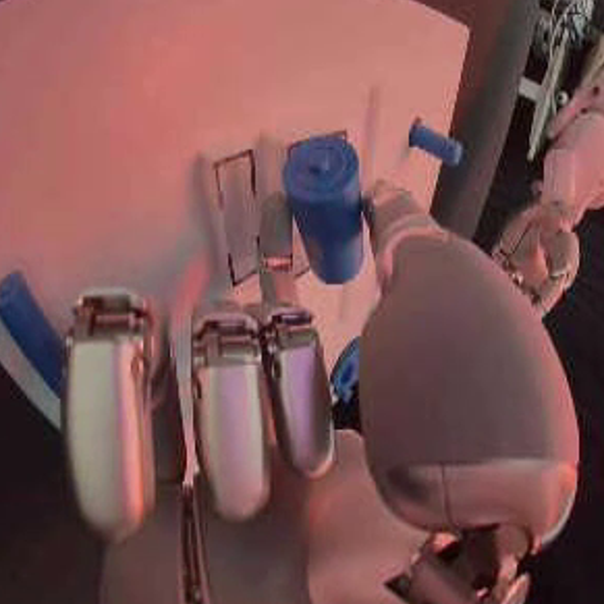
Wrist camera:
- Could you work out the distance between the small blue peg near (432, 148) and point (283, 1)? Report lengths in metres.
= 0.144
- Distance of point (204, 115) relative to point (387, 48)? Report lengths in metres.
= 0.128
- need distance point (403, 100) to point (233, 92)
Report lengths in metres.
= 0.140
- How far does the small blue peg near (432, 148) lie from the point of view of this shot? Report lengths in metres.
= 0.187
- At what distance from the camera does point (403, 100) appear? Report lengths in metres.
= 0.181
